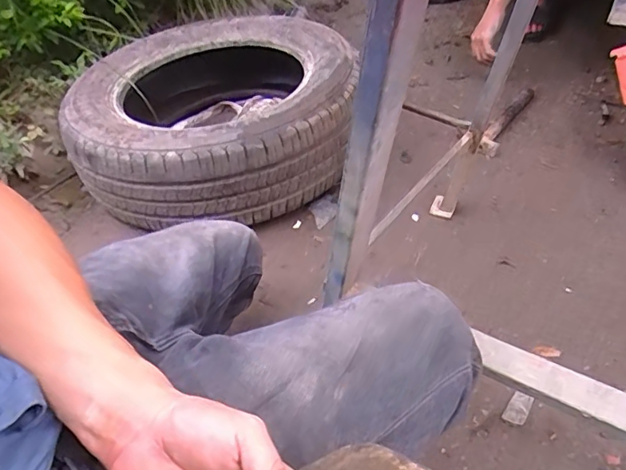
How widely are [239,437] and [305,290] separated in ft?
2.057

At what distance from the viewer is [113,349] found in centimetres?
35.5

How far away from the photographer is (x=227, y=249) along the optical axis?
72.6 centimetres

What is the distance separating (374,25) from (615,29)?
3.983 feet

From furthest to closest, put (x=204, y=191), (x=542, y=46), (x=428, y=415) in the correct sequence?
(x=542, y=46) → (x=204, y=191) → (x=428, y=415)

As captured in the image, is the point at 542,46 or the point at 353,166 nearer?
the point at 353,166

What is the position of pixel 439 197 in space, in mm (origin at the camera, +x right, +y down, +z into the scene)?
(253, -75, 1040)

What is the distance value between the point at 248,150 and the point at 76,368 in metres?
0.609

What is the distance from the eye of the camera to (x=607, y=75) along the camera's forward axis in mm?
1326

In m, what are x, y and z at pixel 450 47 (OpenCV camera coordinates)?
(0.390, -0.532, 1.466)

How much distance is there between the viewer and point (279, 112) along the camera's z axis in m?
0.929

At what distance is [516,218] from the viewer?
100.5cm

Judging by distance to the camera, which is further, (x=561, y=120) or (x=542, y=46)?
(x=542, y=46)

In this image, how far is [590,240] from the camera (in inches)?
37.68

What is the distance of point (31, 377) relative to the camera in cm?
33.8

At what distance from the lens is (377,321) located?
0.474m

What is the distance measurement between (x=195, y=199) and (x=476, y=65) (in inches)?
35.45

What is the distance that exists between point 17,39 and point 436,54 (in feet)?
3.542

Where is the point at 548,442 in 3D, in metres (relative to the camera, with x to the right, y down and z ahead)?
(0.317, 0.279, 0.701)

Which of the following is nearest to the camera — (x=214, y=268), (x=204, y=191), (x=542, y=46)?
(x=214, y=268)

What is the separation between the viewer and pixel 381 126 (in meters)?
0.455

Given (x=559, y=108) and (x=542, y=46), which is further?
(x=542, y=46)

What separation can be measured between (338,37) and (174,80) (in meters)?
0.480
